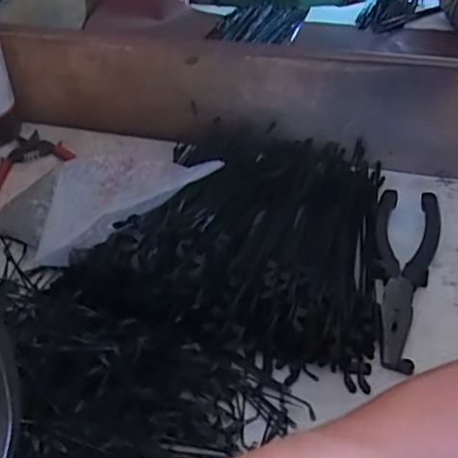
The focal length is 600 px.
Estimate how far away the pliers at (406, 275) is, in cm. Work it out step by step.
Edges: (423, 192), (407, 374)
True size across the view: about 14.3 cm
Apparent size = sqrt((423 - 407)^2 + (374 - 192)^2) = 183 px
Distance = focal length * true size / apparent size = 600 * 14.3 / 183 = 46.9 cm
